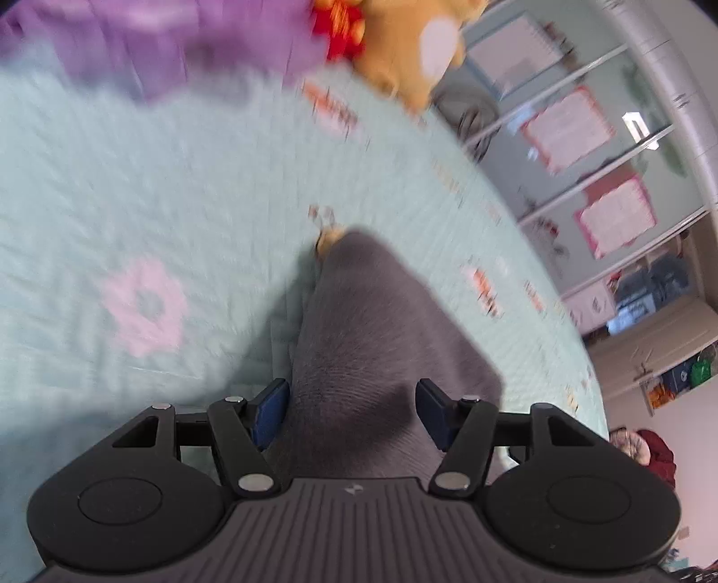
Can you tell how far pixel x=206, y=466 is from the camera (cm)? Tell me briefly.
The z-distance from the camera to pixel x=206, y=466 is 13.1cm.
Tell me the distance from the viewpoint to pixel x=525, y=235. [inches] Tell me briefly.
Relative to the camera, pixel x=525, y=235 sits at a depth of 84.3in.
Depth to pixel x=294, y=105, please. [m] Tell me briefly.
Along the camera's viewing axis, pixel x=294, y=105 is 0.352m out.
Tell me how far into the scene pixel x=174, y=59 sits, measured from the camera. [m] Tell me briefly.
The depth of pixel x=174, y=59 is 0.173m.
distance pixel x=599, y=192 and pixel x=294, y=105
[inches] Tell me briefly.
Taking depth into account, pixel x=599, y=192 and pixel x=294, y=105 are 91.4in apart.
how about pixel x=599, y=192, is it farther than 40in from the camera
yes
